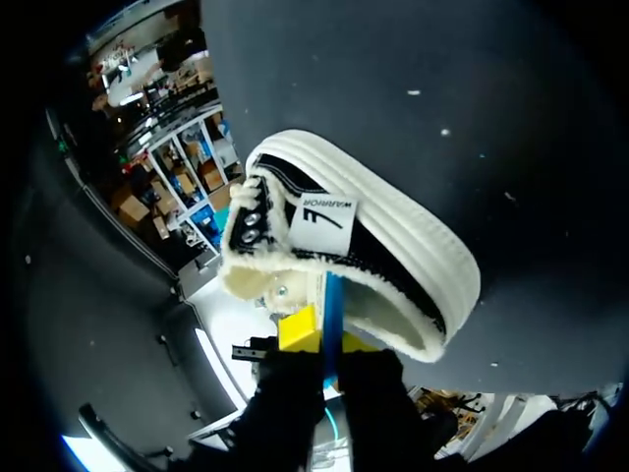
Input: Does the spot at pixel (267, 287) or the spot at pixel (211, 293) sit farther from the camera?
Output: spot at pixel (211, 293)
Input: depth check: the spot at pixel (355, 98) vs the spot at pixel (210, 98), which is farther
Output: spot at pixel (210, 98)
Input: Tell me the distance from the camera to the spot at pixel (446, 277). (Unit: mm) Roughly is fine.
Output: 90
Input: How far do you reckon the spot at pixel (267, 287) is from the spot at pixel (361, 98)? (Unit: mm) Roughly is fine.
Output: 158
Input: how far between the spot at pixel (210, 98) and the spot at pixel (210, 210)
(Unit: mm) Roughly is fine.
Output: 1623
